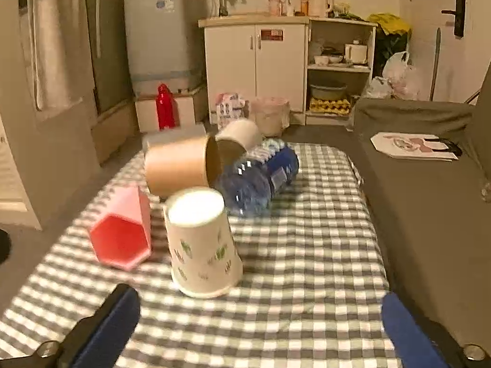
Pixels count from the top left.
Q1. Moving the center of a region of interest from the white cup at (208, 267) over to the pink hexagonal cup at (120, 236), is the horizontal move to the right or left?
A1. Left

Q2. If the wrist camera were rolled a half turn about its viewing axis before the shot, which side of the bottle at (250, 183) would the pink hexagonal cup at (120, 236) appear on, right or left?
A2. Right

